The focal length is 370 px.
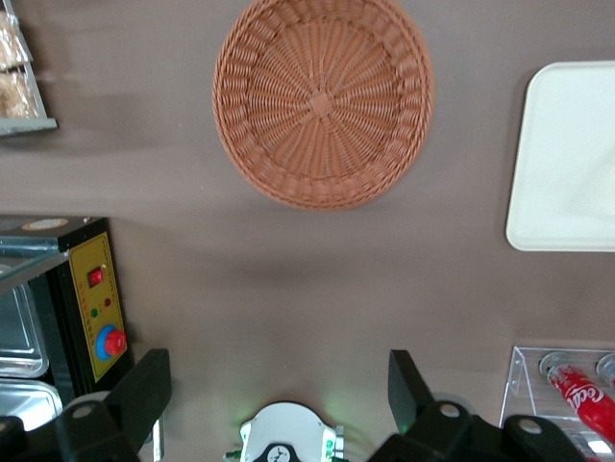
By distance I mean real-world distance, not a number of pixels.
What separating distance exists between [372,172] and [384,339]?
29.5cm

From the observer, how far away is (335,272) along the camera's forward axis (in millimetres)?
618

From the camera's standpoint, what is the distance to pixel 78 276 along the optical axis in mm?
548

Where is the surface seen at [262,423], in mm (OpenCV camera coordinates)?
(-87, 344, 683)

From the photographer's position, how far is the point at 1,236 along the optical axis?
0.519 meters

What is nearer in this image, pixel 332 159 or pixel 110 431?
pixel 110 431

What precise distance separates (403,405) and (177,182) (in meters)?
0.547

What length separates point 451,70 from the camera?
0.512 m

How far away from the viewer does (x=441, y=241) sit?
0.587m

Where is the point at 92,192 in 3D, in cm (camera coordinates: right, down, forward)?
(-35.9, -7.1, 61.1)

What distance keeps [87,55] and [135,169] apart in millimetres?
174

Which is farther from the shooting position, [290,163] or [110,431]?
[290,163]

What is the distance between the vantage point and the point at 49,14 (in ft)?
1.756

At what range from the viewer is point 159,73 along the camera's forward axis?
546 millimetres

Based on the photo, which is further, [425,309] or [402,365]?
[425,309]

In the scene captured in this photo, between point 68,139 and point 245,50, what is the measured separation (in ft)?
1.062

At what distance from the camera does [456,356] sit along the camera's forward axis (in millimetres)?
647

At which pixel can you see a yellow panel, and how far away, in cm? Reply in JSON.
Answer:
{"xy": [97, 318], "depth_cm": 59.2}
